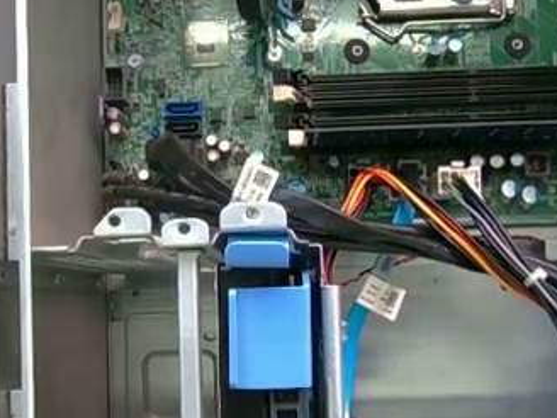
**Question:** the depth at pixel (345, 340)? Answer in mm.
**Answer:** 265 millimeters

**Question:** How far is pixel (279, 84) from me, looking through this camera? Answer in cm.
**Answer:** 30.6 centimeters

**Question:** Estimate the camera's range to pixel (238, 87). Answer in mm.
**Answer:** 323 millimeters

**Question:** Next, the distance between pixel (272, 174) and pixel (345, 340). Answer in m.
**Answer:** 0.074 meters

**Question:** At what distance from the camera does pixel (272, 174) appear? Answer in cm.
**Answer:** 24.2 centimeters

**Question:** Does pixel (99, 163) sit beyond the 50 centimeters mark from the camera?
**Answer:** no

